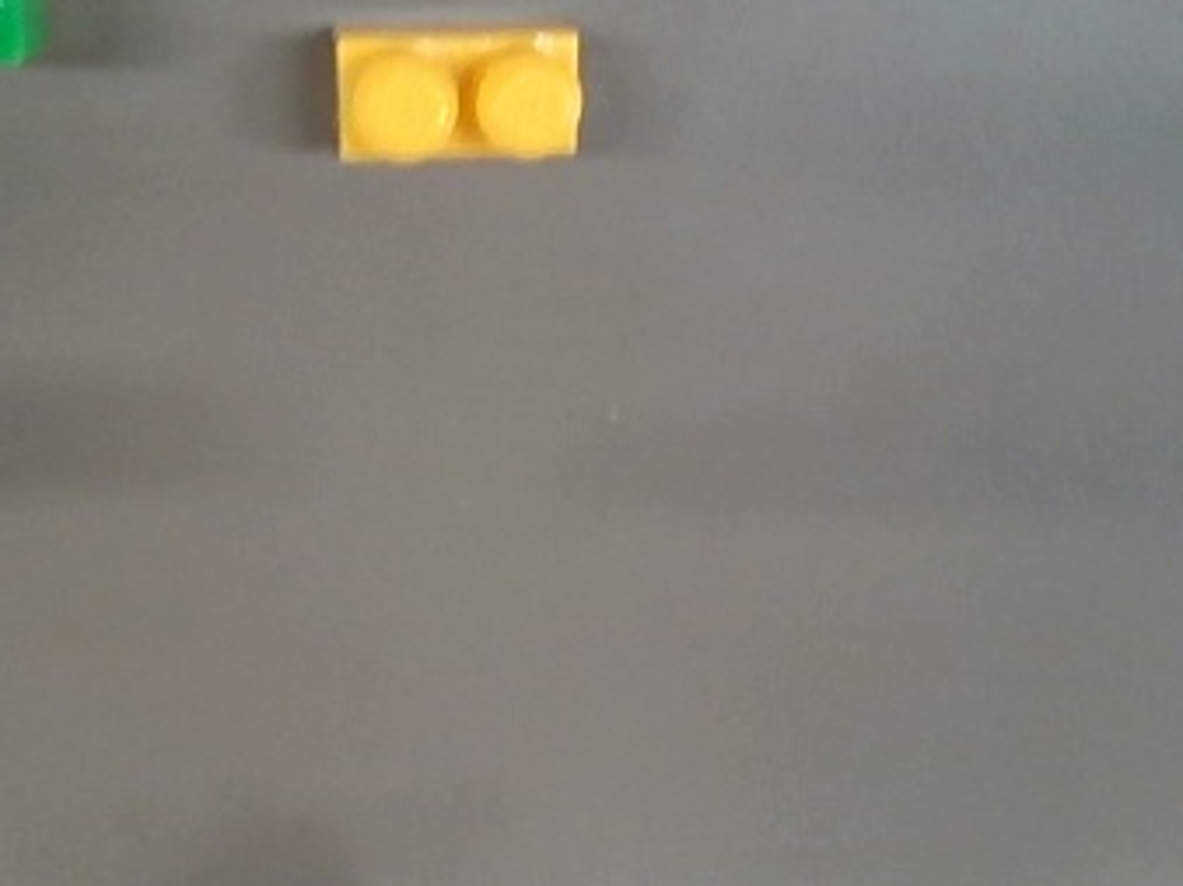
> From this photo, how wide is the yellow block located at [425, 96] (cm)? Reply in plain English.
The real-world width of the yellow block located at [425, 96] is close to 3.1 centimeters.
